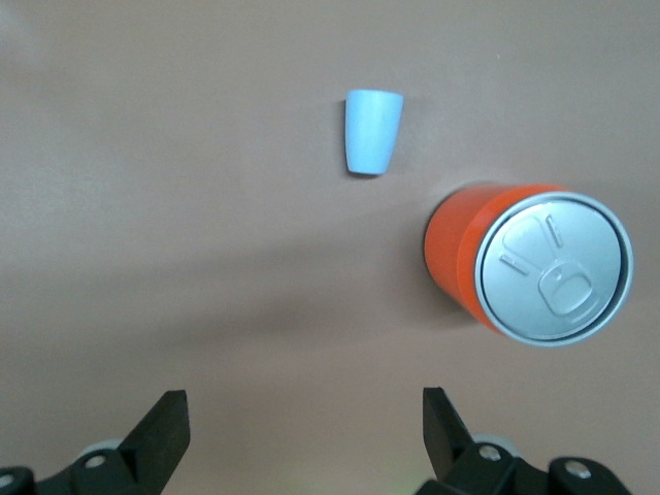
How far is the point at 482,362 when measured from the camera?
640 mm

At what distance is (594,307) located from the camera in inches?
16.48

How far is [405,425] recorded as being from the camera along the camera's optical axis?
0.660 metres

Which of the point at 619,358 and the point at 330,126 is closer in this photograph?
the point at 330,126

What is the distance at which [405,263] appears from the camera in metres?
0.617

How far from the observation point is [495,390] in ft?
2.123

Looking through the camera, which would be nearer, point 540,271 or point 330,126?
point 540,271

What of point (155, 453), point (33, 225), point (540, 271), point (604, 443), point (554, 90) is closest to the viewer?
point (155, 453)

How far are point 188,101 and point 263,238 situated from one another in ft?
0.752

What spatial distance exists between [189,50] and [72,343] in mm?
497

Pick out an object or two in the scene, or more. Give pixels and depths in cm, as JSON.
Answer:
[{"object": "tall orange can", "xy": [526, 263], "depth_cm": 41.1}, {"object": "cup", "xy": [372, 131], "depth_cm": 54.5}]

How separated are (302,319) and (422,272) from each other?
20.1 centimetres

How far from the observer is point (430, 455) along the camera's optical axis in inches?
6.44

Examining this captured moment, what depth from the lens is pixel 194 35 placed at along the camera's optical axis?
22.37 inches

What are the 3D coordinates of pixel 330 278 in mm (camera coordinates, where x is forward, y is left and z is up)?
(623, 3, -46)

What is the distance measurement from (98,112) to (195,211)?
0.202 metres

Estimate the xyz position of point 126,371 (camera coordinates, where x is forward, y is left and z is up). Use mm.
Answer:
(652, 339, -202)

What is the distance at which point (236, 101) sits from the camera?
1.912 feet
